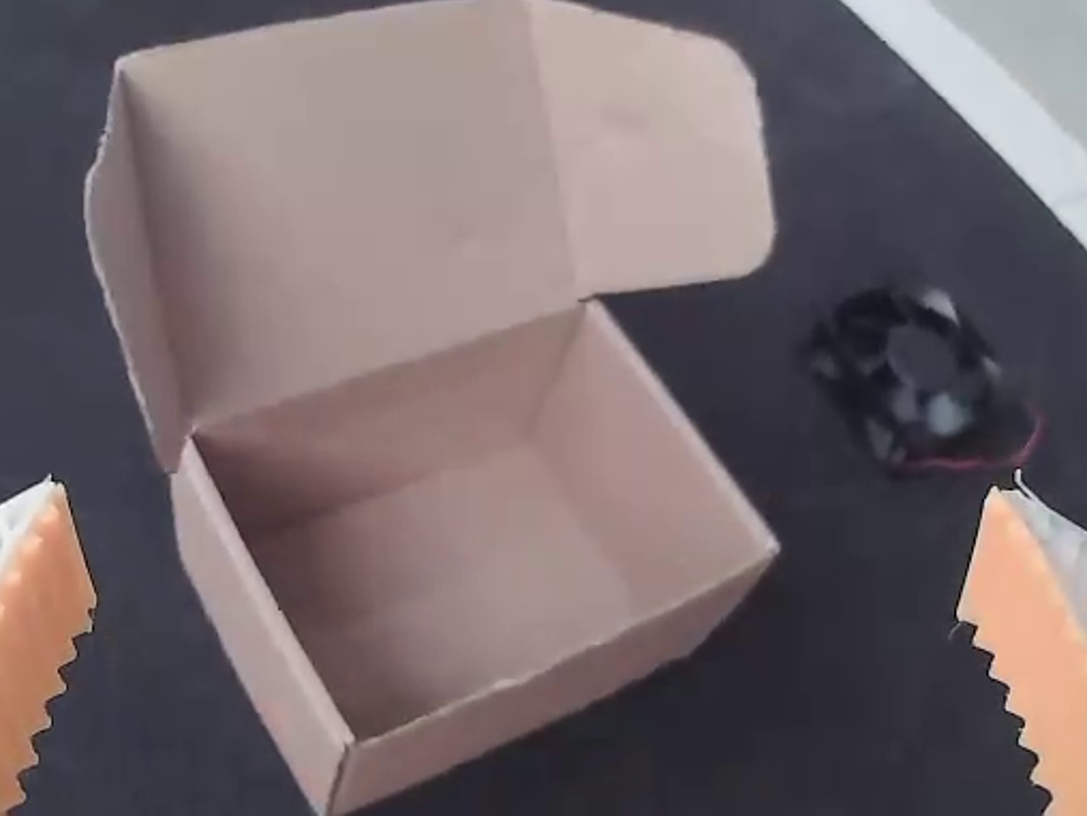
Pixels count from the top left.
Operator: To slide the lid toward the centre of the photo, which side of it should I push, right or left?
Robot: Left
Operator: Would swinging the camera right bring the lid closer to the middle of the image?
Robot: No
